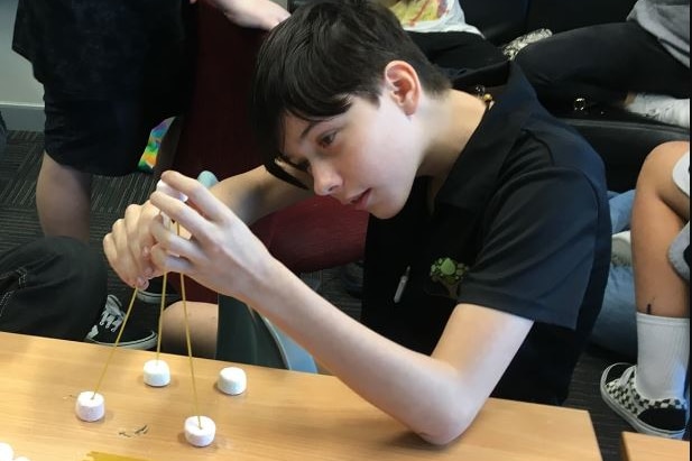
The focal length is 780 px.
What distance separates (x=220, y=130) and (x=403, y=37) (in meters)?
0.55

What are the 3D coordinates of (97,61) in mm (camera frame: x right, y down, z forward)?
(-475, -323, 1484)

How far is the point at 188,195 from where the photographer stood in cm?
71

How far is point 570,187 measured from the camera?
86 centimetres

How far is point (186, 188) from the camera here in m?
0.71

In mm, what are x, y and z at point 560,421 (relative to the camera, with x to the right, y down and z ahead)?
(218, 194, 793)

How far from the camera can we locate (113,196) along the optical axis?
99.9 inches

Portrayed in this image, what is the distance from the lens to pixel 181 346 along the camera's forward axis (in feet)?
3.73

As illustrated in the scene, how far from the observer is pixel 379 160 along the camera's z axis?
0.91 metres

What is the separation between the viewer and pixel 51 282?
123cm

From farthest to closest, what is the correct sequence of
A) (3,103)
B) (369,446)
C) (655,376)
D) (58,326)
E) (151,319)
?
(3,103), (151,319), (655,376), (58,326), (369,446)

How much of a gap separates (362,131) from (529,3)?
1.99 meters

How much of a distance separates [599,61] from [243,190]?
1.37 meters

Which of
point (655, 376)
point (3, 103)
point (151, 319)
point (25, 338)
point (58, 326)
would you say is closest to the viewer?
point (25, 338)

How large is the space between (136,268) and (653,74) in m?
1.72

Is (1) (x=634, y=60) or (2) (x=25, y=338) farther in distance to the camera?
(1) (x=634, y=60)

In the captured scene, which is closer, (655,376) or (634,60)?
(655,376)

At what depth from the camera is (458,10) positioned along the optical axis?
2.52 m

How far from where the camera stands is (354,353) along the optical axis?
30.0 inches

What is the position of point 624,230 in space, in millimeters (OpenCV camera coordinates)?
(716, 0, 2004)

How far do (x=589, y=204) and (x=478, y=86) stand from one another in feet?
0.94

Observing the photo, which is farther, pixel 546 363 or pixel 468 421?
pixel 546 363

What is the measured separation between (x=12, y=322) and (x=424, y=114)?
0.70 m
